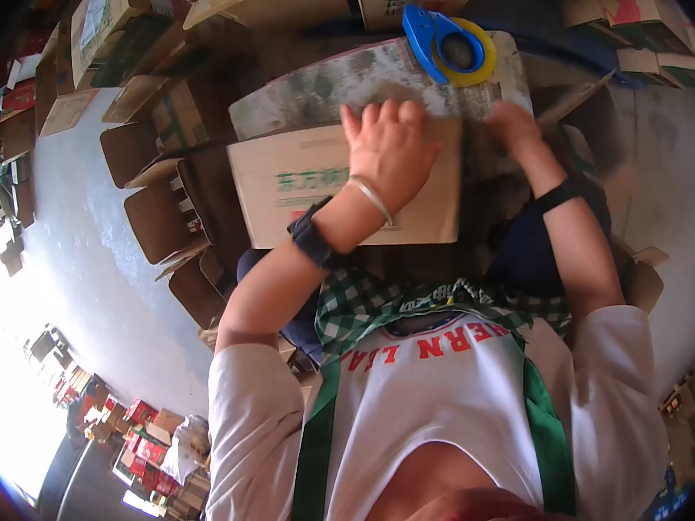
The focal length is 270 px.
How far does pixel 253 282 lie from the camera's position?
26.6cm

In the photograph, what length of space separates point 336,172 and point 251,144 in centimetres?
11.8

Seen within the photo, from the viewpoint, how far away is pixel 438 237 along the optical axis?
35.1cm

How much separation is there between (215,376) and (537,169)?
43.2 cm

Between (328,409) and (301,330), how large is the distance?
0.817 ft

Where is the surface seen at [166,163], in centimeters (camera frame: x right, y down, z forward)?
(-32.7, -17.2, 37.8)

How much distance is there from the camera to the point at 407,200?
0.252 metres

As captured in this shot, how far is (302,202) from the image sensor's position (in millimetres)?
353

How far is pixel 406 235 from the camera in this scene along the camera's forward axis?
1.159ft

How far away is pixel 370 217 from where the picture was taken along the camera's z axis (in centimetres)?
23.9

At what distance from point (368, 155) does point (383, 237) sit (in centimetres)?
13.0

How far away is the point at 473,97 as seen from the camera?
38.6 centimetres

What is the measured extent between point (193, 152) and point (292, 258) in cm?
41.9

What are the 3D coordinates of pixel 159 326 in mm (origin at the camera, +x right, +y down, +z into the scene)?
(-1153, 408, 1312)

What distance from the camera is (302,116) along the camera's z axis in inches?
17.73

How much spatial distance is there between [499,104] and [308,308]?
433mm

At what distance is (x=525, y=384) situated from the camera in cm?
15.3

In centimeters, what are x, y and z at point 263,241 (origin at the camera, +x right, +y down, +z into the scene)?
(-12.7, -2.8, 39.3)
